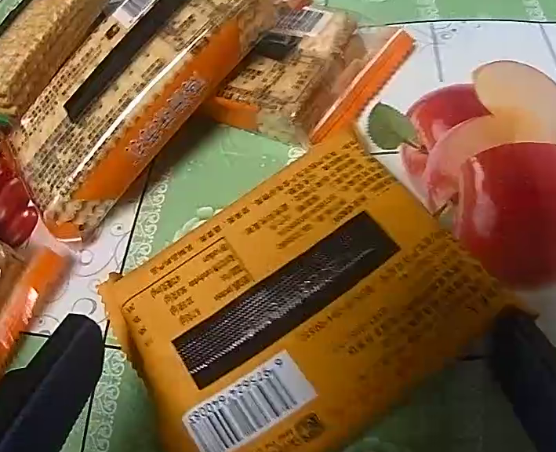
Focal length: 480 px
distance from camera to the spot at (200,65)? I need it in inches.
I'd estimate 5.7 inches.

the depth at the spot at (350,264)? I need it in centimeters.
About 11.6 centimeters.

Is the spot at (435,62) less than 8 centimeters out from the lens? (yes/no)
No.

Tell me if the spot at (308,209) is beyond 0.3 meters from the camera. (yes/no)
No.

